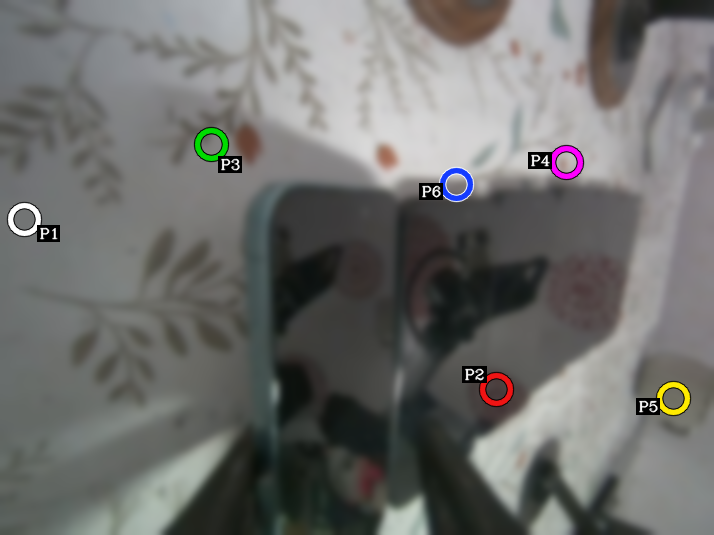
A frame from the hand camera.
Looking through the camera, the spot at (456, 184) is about 15 centimetres away.
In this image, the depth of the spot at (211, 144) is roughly 8 centimetres.
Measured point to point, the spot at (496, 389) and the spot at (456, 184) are 13 centimetres apart.
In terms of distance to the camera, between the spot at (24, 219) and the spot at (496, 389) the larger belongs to the spot at (496, 389).
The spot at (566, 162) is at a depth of 23 centimetres.
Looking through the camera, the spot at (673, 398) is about 48 centimetres away.
